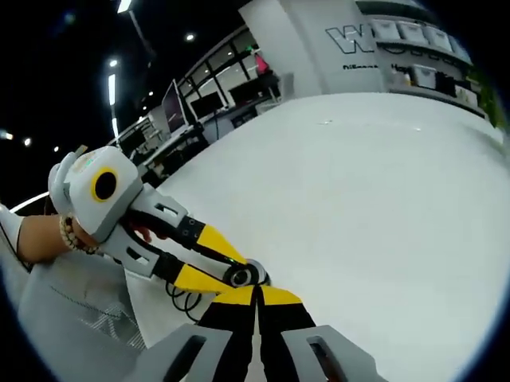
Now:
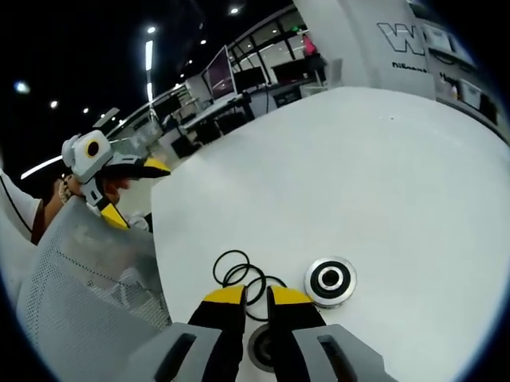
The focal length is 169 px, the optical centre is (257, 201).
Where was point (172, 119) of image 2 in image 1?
[138, 154]
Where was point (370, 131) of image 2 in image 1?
[305, 139]
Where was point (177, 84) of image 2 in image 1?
[140, 117]
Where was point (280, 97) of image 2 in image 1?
[237, 120]
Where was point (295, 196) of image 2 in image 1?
[228, 214]
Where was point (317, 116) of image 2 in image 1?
[260, 135]
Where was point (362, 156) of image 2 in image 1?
[293, 165]
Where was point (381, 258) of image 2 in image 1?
[303, 256]
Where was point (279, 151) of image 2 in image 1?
[221, 176]
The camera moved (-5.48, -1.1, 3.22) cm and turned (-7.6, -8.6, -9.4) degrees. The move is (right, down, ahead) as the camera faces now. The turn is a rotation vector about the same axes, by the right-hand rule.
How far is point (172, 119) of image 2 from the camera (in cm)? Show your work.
In image 1: (138, 154)
Lens distortion: too large to triangulate
Depth ≈ 292.9 cm
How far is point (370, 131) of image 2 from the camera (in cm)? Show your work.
In image 1: (305, 139)
Lens distortion: too large to triangulate
Depth ≈ 27.3 cm
